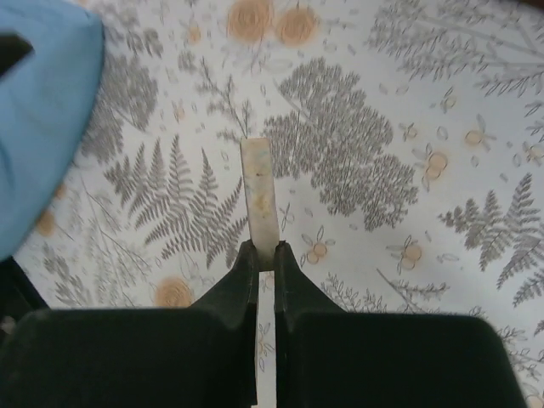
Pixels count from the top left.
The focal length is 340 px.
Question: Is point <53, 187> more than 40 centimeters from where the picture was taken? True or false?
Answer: false

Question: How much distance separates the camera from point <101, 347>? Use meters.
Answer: 0.032 meters

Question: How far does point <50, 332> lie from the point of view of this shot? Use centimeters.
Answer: 3.3 centimeters

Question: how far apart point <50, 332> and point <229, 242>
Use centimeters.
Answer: 23.1 centimeters

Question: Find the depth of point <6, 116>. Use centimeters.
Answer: 33.0 centimeters

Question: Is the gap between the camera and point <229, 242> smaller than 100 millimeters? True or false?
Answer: false

